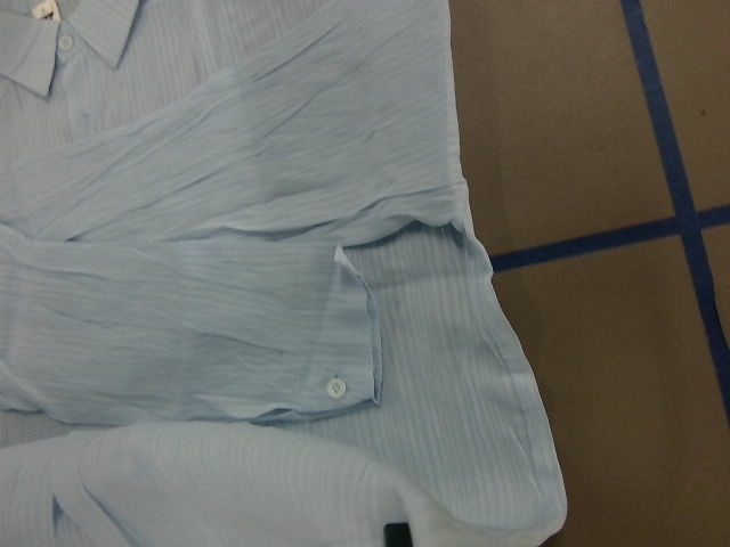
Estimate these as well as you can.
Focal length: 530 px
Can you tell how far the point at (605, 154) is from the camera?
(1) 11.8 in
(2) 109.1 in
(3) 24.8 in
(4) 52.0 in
1
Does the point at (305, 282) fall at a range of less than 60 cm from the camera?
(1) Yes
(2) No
1
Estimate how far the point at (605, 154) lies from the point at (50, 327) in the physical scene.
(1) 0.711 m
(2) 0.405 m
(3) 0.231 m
2
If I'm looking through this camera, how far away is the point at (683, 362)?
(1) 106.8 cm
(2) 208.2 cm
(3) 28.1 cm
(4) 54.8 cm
3
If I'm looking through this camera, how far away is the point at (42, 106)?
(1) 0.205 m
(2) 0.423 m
2
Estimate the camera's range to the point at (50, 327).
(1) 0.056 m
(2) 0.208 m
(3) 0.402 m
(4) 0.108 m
3
